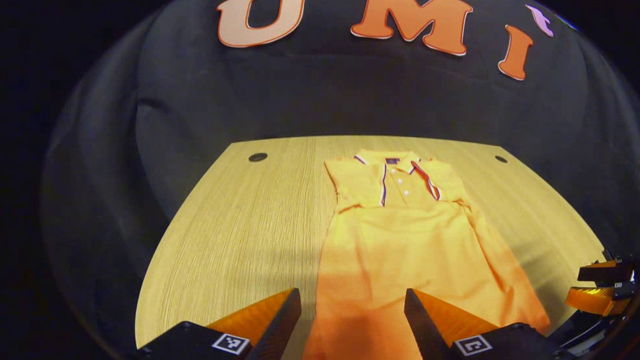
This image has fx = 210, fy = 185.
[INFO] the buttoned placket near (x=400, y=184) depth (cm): 44
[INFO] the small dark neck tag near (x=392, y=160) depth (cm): 54
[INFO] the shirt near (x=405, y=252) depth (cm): 28
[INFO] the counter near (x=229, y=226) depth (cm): 36
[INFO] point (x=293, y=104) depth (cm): 64
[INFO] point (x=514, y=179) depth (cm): 46
